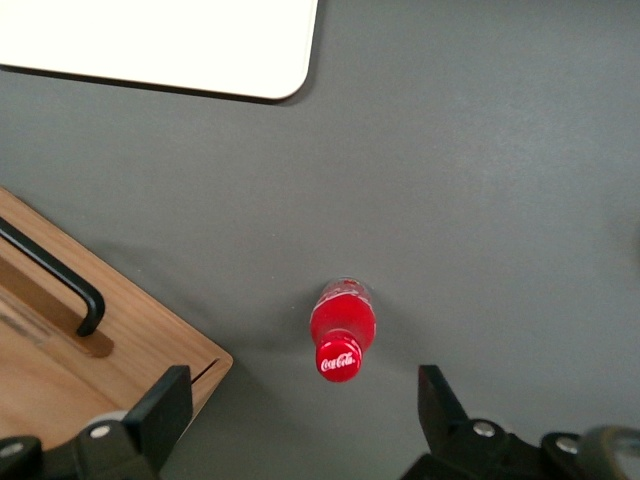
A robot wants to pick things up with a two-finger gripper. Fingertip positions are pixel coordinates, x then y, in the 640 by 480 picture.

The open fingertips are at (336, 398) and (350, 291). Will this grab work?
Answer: Yes

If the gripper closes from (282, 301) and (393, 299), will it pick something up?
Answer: No

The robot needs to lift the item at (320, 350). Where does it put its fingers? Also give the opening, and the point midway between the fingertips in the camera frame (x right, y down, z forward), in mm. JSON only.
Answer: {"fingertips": [[324, 294], [367, 390]], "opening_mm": 70, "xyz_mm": [14, 68, 255]}

